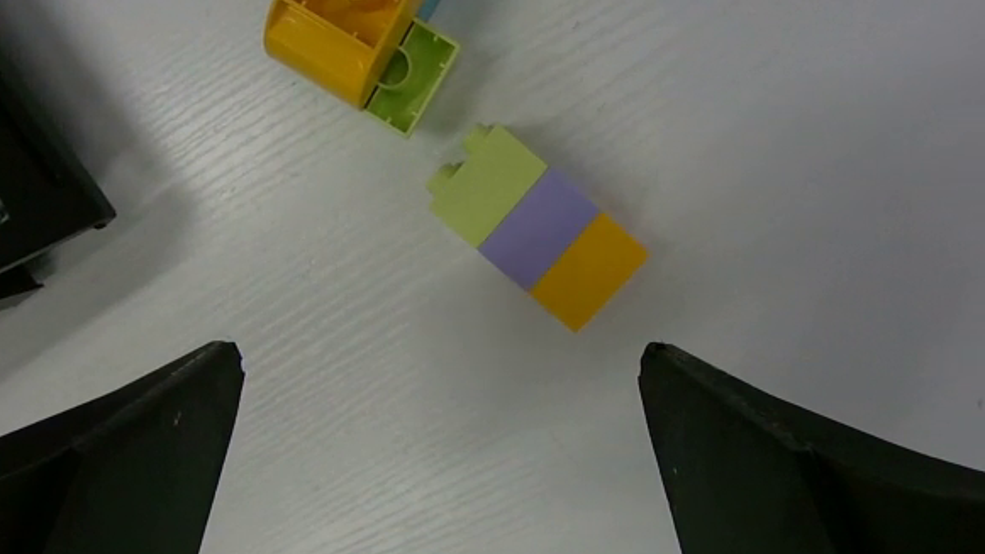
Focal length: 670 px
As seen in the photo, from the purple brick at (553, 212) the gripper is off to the left.
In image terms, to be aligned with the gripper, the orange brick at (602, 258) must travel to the left.
